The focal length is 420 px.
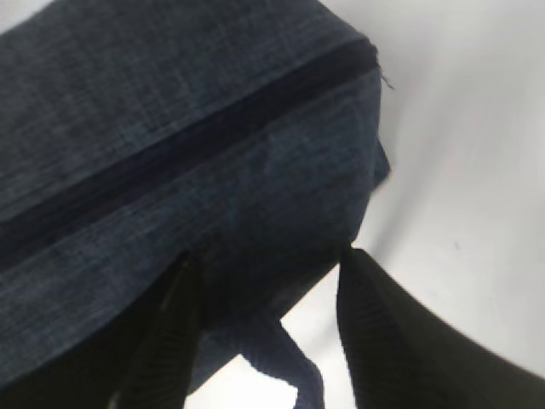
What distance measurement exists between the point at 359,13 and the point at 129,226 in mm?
223

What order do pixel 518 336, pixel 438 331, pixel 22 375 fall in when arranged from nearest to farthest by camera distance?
pixel 438 331 → pixel 22 375 → pixel 518 336

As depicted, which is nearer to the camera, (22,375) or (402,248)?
(22,375)

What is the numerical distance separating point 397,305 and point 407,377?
0.020m

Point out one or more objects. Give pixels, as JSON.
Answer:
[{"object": "handle strap", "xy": [285, 362]}]

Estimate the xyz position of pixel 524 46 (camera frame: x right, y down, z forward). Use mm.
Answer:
(151, -86, 255)

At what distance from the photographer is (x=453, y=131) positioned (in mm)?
263

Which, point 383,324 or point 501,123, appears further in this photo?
point 501,123

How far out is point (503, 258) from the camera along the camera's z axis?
0.255 meters

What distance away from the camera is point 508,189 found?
25.5 centimetres

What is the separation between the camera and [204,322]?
132 mm

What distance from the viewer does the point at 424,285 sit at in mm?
265

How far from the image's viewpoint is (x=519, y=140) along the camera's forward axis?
254 mm

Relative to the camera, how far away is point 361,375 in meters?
0.099

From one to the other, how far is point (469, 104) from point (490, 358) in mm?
224

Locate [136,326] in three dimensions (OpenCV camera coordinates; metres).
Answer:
(-0.026, 0.026, 0.079)

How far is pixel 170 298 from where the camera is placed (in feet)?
0.293

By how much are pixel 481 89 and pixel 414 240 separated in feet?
0.336
